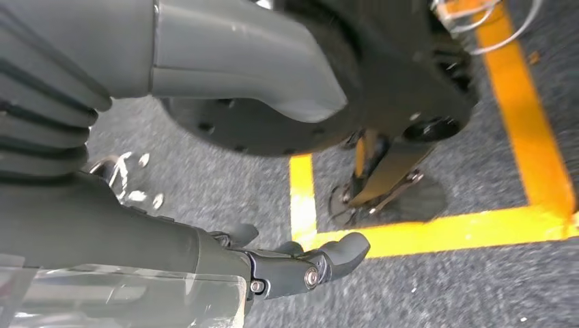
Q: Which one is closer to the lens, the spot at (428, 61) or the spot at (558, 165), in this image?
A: the spot at (428, 61)
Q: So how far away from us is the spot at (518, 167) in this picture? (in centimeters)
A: 53.6 cm
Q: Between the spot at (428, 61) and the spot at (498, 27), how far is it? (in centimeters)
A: 62.3 cm
